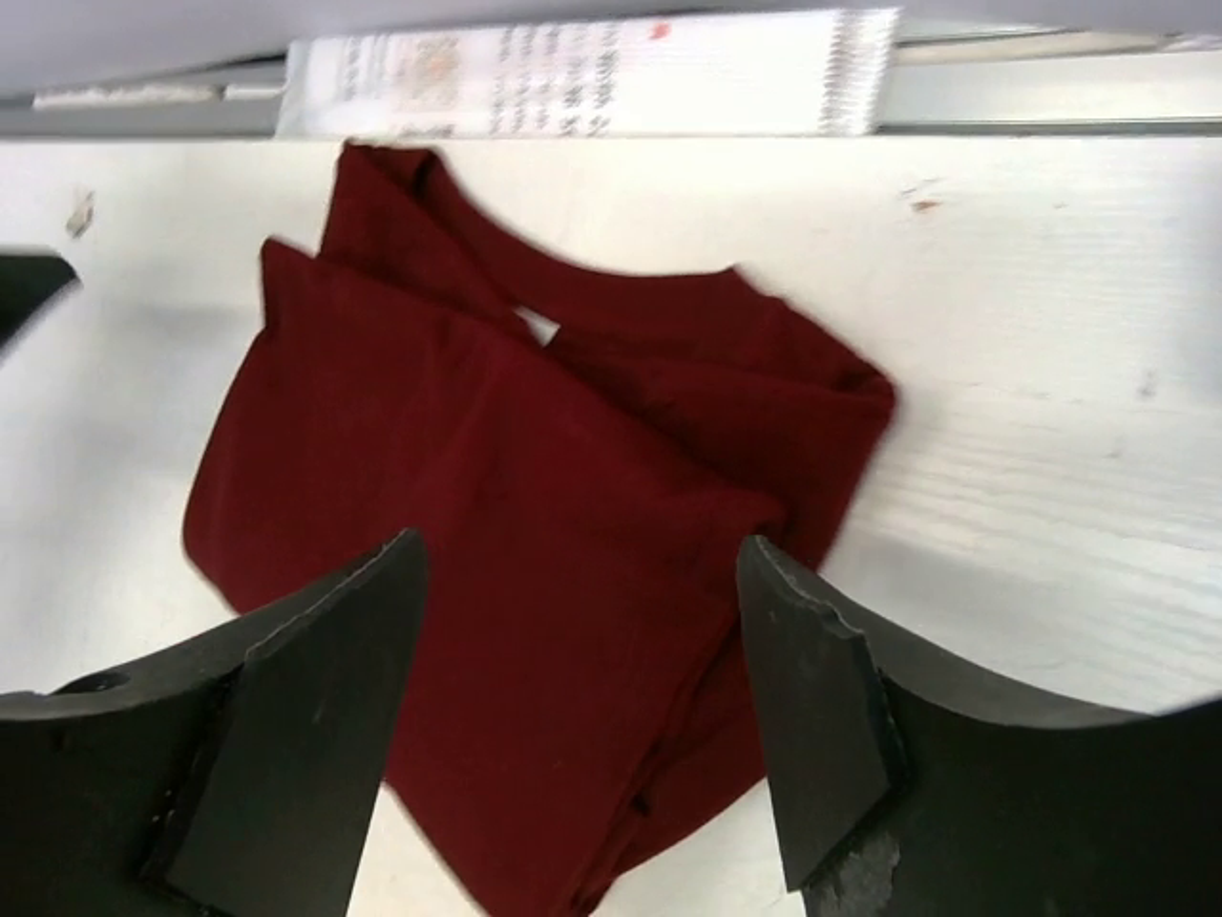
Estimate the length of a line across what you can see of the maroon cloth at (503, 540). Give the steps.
Physical size ≈ 21.3 cm
Edge pixels: (408, 808), (598, 273)
Size in pixels = √((598 − 408)² + (808 − 273)²) = 568 px
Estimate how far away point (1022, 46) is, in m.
0.23
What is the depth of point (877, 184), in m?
0.24
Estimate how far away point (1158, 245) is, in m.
0.20
